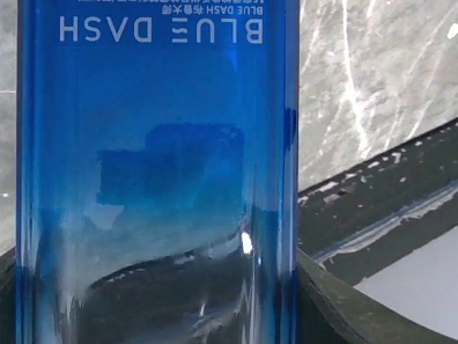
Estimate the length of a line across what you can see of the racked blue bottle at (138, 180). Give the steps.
Physical size ≈ 5.6 cm
Opposite edges: (20, 180), (294, 182)
Size in pixels = √((294 − 20)² + (182 − 180)²) = 274 px
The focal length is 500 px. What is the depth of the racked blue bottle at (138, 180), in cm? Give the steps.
Distance from the camera = focal length × physical size / size in pixels = 500 × 5.6 / 274 = 10.2 cm
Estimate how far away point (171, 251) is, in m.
0.103
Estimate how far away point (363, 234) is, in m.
0.386
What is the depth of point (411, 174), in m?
0.379
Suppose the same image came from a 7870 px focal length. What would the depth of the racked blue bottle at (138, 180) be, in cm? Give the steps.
Distance from the camera = focal length × physical size / size in pixels = 7870 × 5.6 / 274 = 160.8 cm
